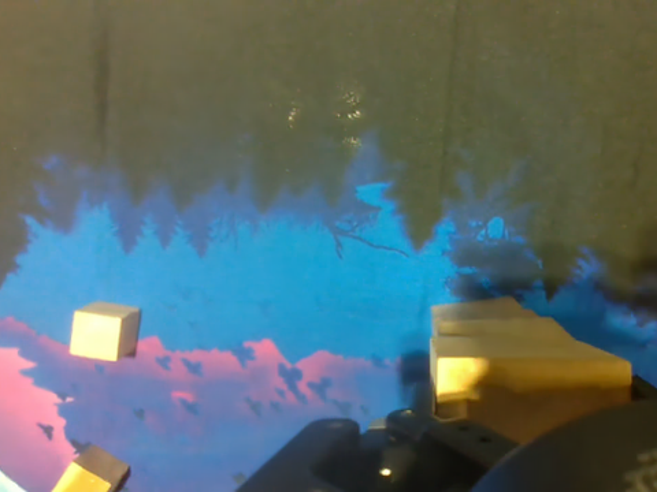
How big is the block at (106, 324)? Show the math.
Physical size ≈ 3.6 cm
Edges: (101, 360), (109, 304)
Apparent size = √((109 − 101)² + (360 − 304)²) = 57 px
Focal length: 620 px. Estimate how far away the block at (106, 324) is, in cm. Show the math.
Depth = focal length × physical size / apparent size = 620 × 3.6 / 57 = 39.2 cm
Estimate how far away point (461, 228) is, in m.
0.43
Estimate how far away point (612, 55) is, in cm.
41.9
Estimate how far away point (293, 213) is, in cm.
42.1
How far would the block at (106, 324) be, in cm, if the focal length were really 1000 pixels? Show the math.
Depth = focal length × physical size / apparent size = 1000 × 3.6 / 57 = 63.2 cm
